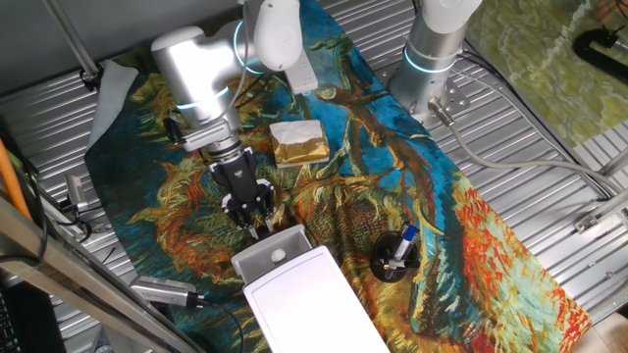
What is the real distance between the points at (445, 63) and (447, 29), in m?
0.11
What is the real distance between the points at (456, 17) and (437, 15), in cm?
4.0
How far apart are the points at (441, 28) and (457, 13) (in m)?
0.06
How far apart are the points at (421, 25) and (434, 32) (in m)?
0.03
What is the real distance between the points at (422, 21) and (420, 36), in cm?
4.1
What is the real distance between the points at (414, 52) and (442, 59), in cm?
6.5
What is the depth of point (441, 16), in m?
0.93
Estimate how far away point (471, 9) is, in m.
0.90
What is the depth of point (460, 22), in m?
0.94
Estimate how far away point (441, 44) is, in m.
1.00
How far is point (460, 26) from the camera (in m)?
0.96
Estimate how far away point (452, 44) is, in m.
1.01
